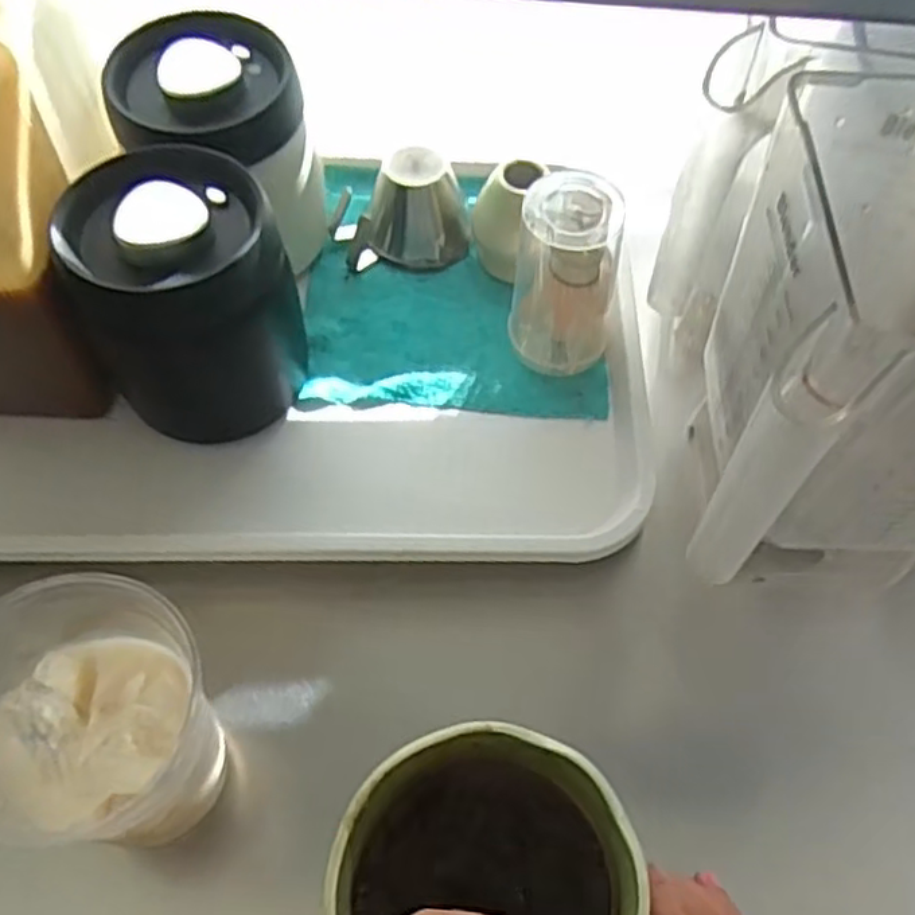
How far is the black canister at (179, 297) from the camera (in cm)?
46.1
